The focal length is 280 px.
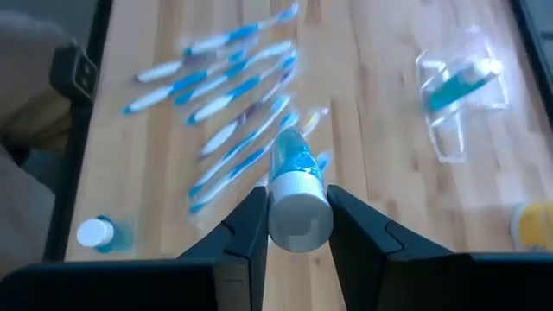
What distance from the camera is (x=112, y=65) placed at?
373mm

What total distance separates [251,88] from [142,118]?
15.0cm

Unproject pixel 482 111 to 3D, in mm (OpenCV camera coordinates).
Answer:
(352, -69, 470)

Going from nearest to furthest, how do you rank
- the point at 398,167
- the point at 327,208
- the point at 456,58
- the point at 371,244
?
1. the point at 371,244
2. the point at 327,208
3. the point at 398,167
4. the point at 456,58

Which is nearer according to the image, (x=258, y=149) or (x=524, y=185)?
(x=258, y=149)

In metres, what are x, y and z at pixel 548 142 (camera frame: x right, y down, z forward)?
(0.471, -0.018, 0.478)

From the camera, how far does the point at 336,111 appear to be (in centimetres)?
41.7

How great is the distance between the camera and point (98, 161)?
1.105 feet

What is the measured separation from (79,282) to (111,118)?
37.4 centimetres

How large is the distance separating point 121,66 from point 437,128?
476 mm

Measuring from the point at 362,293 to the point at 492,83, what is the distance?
58.0cm

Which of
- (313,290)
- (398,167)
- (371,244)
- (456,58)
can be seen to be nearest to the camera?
(371,244)

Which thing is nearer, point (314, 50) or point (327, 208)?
point (327, 208)

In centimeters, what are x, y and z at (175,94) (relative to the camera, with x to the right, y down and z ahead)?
(-13.3, -7.7, 37.4)

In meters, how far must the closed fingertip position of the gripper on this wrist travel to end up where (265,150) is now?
0.267

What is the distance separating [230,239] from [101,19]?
1.478ft

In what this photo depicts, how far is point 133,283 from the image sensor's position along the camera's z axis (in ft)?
0.110

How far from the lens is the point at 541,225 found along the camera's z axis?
0.371m

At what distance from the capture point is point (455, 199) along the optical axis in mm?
412

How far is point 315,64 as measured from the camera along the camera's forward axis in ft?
1.424

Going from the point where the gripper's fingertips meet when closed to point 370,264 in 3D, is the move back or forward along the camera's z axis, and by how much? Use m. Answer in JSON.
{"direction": "back", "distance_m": 0.042}

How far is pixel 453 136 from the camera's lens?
444mm

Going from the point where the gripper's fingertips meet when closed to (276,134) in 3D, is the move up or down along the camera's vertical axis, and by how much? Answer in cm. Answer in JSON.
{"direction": "up", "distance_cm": 4.3}

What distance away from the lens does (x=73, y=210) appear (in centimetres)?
31.8

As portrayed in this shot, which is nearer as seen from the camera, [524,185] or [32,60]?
[524,185]

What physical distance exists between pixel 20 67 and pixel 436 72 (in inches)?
29.01

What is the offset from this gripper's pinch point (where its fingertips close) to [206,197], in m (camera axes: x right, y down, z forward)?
(-0.094, 0.036, 0.231)
